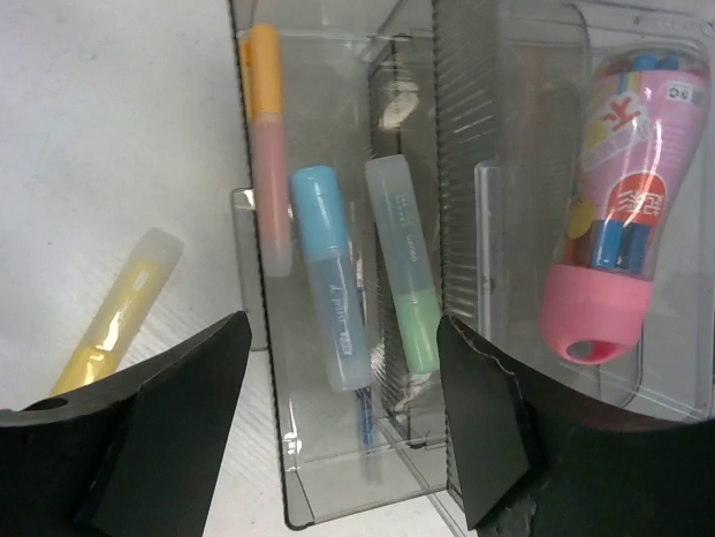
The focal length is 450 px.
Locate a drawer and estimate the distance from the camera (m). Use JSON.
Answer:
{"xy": [337, 511], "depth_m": 0.317}

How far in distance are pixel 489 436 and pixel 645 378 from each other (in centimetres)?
35.4

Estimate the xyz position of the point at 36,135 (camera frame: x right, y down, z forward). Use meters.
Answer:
(-0.183, -0.076, 0.257)

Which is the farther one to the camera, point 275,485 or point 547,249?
point 275,485

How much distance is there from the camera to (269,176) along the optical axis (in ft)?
0.68

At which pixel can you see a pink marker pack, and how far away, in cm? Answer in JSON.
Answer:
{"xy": [621, 198], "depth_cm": 18.1}

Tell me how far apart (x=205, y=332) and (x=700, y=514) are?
11.5 centimetres

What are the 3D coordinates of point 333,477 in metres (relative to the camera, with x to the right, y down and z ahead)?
(-0.017, 0.147, 0.315)

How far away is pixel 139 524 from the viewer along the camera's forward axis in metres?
0.08

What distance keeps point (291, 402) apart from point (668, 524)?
279 millimetres

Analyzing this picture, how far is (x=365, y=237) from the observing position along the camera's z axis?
0.31 meters

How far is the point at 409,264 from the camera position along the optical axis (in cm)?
23.9

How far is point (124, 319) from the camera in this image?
0.27 m

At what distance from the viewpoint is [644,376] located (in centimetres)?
36.5

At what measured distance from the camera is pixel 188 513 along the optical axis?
0.10 meters

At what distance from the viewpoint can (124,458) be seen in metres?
0.07

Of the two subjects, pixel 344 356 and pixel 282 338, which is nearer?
pixel 344 356

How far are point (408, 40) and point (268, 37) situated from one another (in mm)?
136
